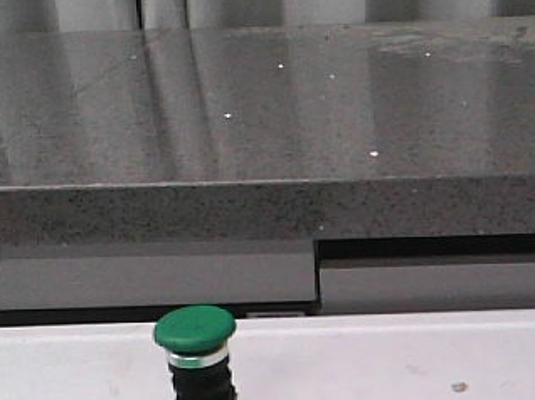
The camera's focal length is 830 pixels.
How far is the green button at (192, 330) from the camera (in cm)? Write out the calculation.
Real span ≈ 3.7 cm
Opposite edges: (155, 330), (234, 330)
Apparent span = 234 − 155 = 79 px
Distance = focal length × real span ÷ apparent span = 830 × 3.7 ÷ 79 = 38.9 cm
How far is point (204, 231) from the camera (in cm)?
52.4
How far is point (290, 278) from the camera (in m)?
0.557
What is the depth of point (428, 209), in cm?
51.6
